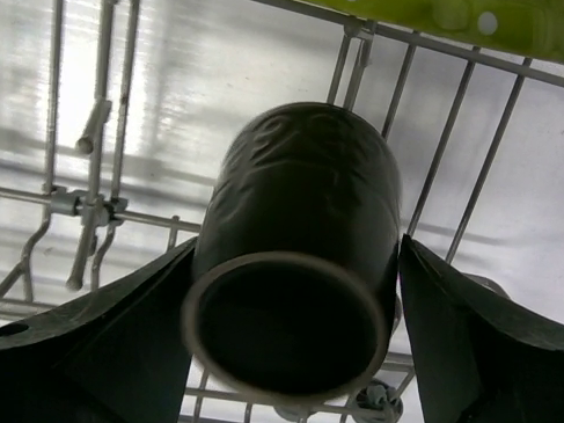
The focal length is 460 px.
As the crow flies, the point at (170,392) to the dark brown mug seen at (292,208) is 55 mm.
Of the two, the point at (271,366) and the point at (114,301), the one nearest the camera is the point at (114,301).
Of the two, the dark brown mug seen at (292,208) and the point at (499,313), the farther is the dark brown mug seen at (292,208).
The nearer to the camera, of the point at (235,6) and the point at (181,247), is the point at (181,247).
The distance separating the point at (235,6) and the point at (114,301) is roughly 163 mm.
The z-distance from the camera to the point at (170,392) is 117 mm.
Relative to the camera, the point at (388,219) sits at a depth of 129 mm.
